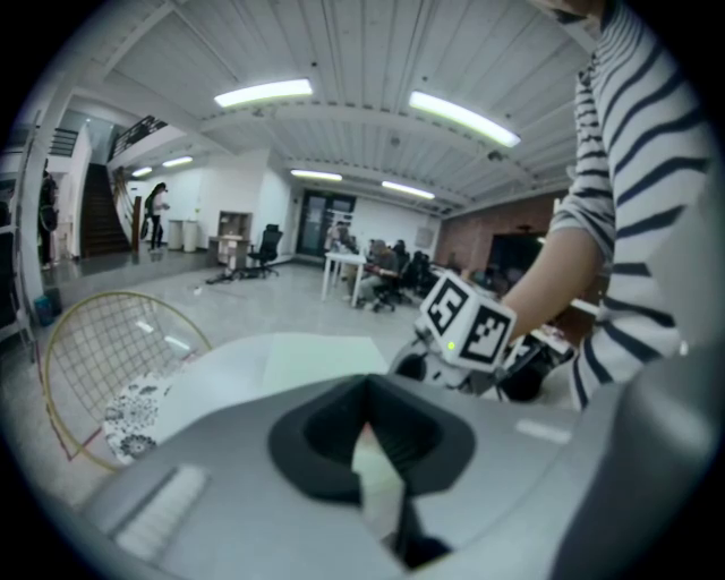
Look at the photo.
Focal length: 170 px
Q1. From the camera's point of view, which is nearer: the point at 440,333 or the point at 366,229?
A1. The point at 440,333.

Q2. How far away from the viewer does the point at 378,228 sit?
A2. 4.78 m.

Q3. I'd like the distance from the camera to the point at 471,195.
A3. 3.28 m.

